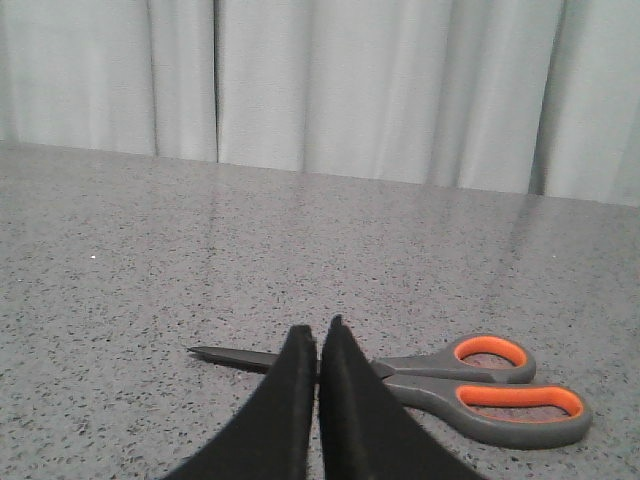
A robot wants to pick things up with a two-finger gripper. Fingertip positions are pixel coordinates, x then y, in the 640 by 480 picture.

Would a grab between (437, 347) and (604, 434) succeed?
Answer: Yes

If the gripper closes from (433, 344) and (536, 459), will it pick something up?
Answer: Yes

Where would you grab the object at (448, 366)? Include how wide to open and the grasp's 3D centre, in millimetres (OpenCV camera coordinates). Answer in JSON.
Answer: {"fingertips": [[444, 341], [559, 459]], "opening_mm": 88, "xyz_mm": [90, 89, 258]}

